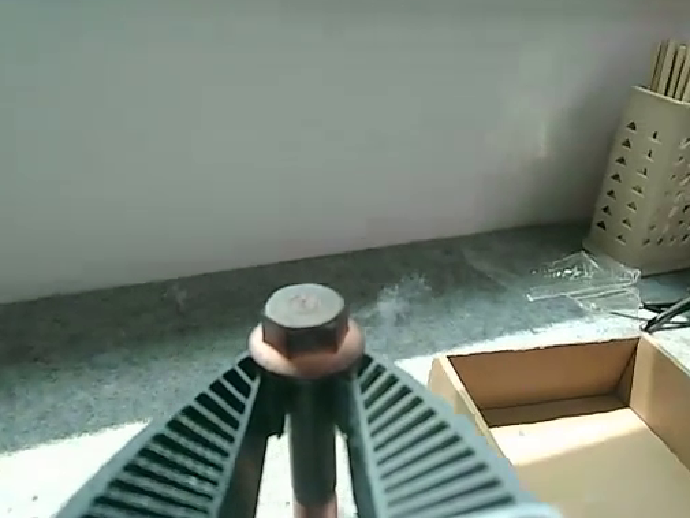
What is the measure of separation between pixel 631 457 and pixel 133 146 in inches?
15.20

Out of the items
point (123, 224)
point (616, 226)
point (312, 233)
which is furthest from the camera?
point (616, 226)

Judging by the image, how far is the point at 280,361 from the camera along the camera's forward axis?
0.386 ft

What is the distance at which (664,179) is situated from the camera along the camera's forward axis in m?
0.537

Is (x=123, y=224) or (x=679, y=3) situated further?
(x=679, y=3)

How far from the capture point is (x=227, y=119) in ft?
1.501

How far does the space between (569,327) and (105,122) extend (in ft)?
1.257

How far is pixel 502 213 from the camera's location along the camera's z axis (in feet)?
2.082

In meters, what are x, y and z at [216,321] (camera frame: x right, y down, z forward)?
(-0.096, 0.047, 0.456)

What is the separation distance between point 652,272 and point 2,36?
1.838ft

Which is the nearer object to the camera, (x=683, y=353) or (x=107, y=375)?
(x=107, y=375)

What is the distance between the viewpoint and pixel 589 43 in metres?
0.573

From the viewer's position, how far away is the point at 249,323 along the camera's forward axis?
45.9cm

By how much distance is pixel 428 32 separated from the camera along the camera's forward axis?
0.494m

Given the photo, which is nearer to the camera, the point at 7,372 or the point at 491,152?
the point at 7,372

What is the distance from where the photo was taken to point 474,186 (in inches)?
23.61

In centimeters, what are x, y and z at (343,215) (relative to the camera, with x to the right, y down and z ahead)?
(-0.1, -3.9, 54.7)

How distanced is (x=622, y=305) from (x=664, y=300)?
0.061 metres

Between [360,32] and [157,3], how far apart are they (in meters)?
0.151

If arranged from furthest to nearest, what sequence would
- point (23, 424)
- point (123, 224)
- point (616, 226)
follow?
1. point (616, 226)
2. point (123, 224)
3. point (23, 424)

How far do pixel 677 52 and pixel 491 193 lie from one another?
0.208m

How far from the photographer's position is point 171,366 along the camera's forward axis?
0.407 metres

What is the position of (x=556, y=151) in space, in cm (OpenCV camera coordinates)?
(21.0, -10.7, 62.3)
